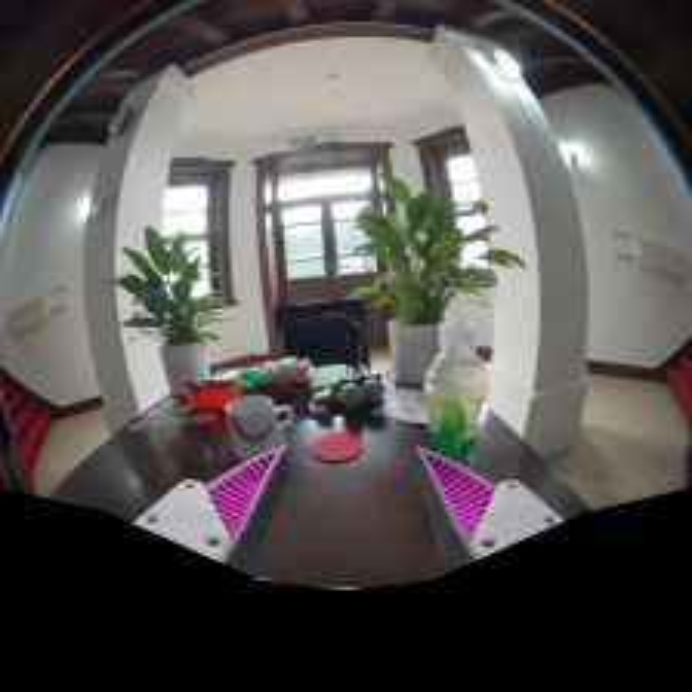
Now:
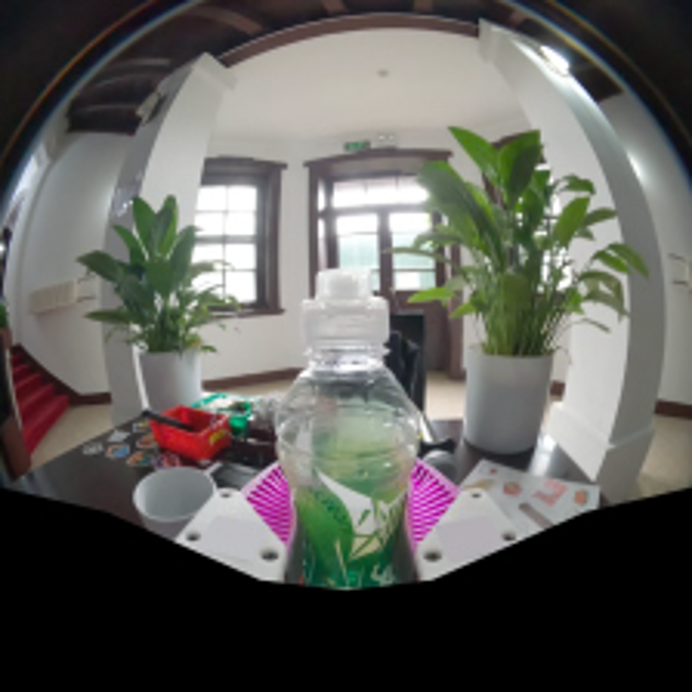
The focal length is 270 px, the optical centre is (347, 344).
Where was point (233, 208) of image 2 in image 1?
[185, 208]
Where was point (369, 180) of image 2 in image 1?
[312, 173]
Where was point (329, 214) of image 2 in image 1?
[275, 208]
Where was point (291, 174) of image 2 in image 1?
[240, 172]
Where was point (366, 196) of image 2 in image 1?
[309, 188]
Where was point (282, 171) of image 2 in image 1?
[231, 169]
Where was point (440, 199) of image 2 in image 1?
[366, 229]
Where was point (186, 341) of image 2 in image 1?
[201, 334]
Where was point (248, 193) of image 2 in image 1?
[199, 192]
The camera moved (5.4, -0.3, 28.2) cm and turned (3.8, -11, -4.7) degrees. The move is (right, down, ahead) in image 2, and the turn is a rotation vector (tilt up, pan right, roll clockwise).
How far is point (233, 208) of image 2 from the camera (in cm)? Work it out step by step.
Same point in image 1: (185, 208)
Lens distortion: too large to triangulate
Estimated depth ≈ 302.0 cm
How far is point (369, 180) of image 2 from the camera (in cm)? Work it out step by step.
Same point in image 1: (312, 173)
Lens distortion: too large to triangulate
Estimated depth ≈ 329.1 cm
